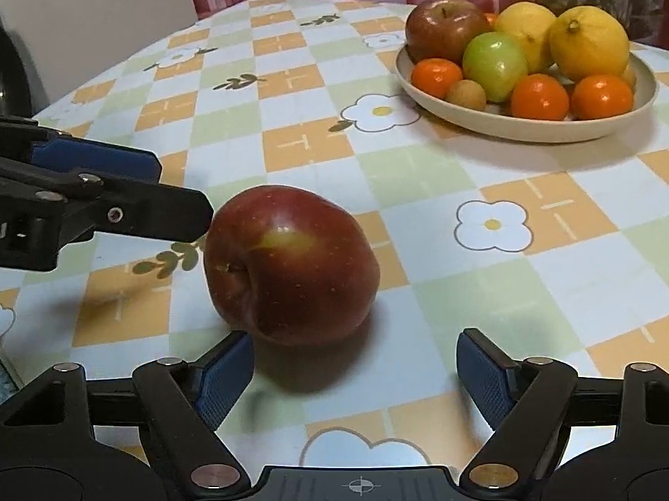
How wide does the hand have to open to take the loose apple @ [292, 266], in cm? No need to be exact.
The loose apple @ [292, 266]: about 7 cm.

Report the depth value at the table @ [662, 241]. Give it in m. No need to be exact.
About 0.20 m from the camera.

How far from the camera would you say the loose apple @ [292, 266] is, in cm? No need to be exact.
About 15 cm.

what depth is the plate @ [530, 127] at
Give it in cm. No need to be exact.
That's 25 cm.

